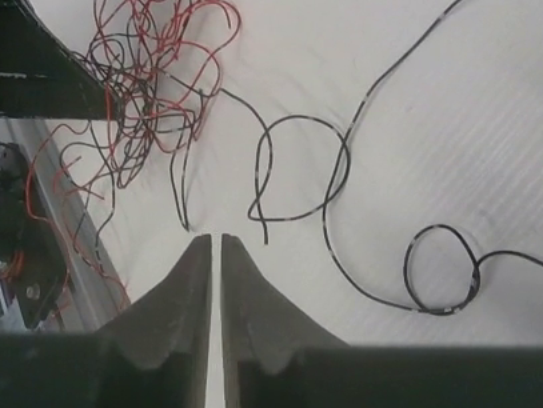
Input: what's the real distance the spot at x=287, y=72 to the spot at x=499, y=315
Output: 0.163m
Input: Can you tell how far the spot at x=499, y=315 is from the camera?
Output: 0.209m
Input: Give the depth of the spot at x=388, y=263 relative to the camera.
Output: 0.240m
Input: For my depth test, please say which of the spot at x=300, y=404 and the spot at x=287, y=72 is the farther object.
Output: The spot at x=287, y=72
